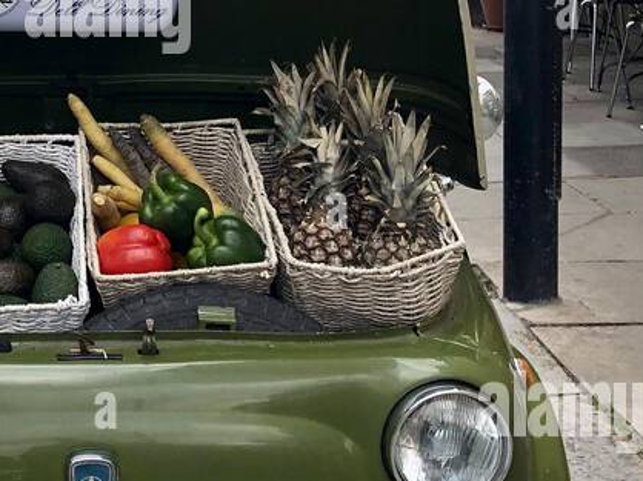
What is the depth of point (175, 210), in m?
3.23
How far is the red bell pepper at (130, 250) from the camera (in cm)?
311.5
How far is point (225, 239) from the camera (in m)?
3.07
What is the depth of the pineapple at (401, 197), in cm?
318.4
